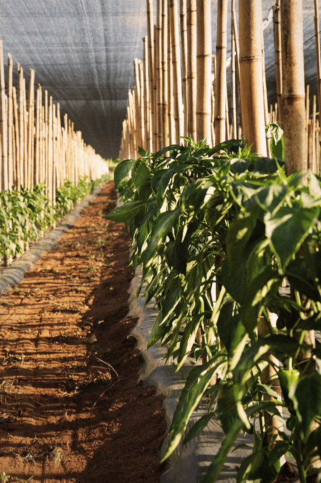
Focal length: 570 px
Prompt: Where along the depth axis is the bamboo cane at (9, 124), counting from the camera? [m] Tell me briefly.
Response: 4.66 m, roughly.

